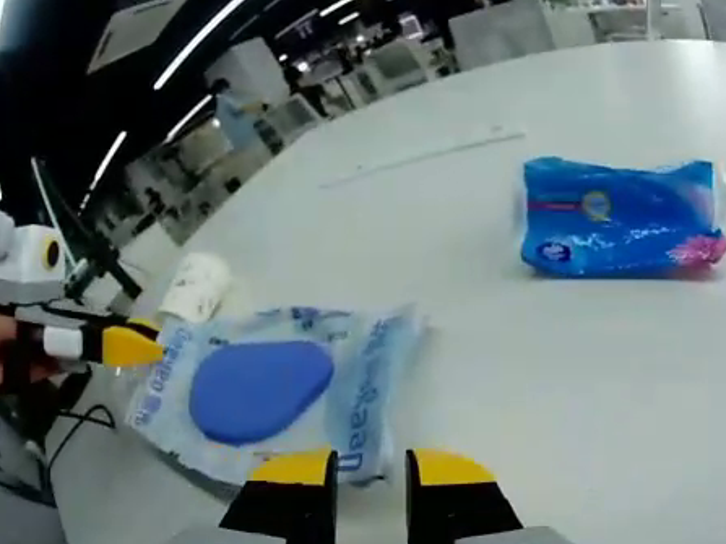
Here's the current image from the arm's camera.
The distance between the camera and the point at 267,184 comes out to 2.4 feet.
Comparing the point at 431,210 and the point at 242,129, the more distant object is the point at 242,129.
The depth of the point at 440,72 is 8.0 feet.
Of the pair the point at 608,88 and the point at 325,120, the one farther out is the point at 325,120.
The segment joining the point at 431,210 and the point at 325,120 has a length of 9.3 feet.
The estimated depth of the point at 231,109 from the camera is 10.5 feet.
